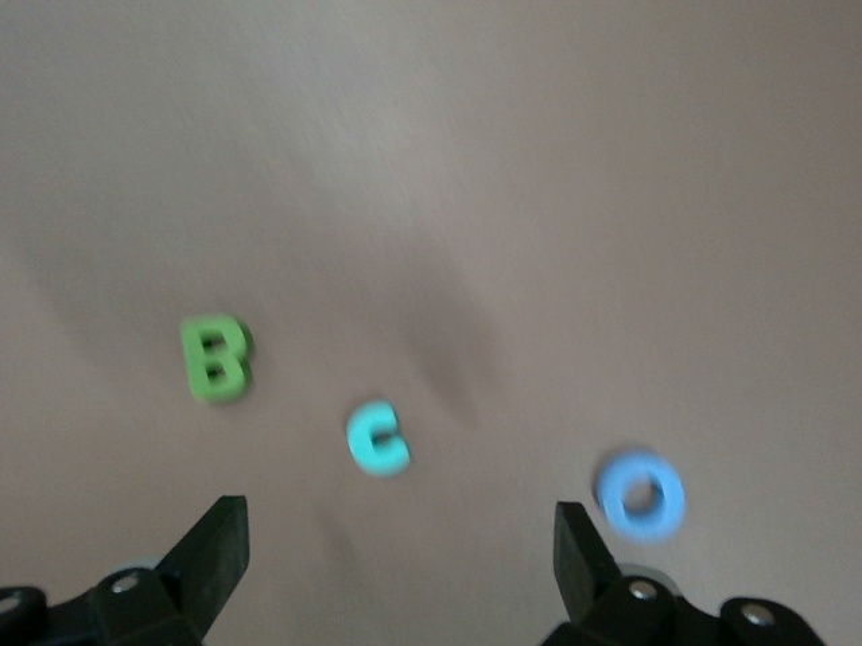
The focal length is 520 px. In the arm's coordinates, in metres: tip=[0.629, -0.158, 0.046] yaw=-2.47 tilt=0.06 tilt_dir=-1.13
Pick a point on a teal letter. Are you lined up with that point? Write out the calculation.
Teal letter: pixel (379, 450)
Where the gripper would land: (408, 476)
Gap right in the image: about -0.011 m
Gap up in the image: about 0.014 m
Image right, in the arm's axes = (cos(yaw), sin(yaw)) = (cos(-2.47), sin(-2.47)) = (-0.783, -0.622)
Image up, in the arm's axes = (-sin(yaw), cos(yaw)) = (0.622, -0.783)
Move = gap right * image right + gap up * image up = -0.011 * (-0.783, -0.622) + 0.014 * (0.622, -0.783) = (0.017, -0.004) m
New position = tip + move = (0.629, -0.158) + (0.017, -0.004) = (0.646, -0.162) m
Length of the move = sqrt(0.017^2 + (-0.004)^2) = 0.017 m
Lined up (within 0.02 m)? 0.017 < 0.02, so yes
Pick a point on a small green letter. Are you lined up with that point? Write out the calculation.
Small green letter: pixel (217, 342)
Where the gripper would land: (408, 476)
Gap right in the image: about -0.076 m
Gap up in the image: about 0.057 m
Image right, in the arm's axes = (cos(yaw), sin(yaw)) = (cos(-2.47), sin(-2.47)) = (-0.783, -0.622)
Image up, in the arm's axes = (-sin(yaw), cos(yaw)) = (0.622, -0.783)
Move = gap right * image right + gap up * image up = -0.076 * (-0.783, -0.622) + 0.057 * (0.622, -0.783) = (0.095, 0.003) m
New position = tip + move = (0.629, -0.158) + (0.095, 0.003) = (0.724, -0.155) m
Length of the move = sqrt(0.095^2 + 0.003^2) = 0.095 m
Lined up (within 0.02 m)? 0.095 >= 0.02, so no
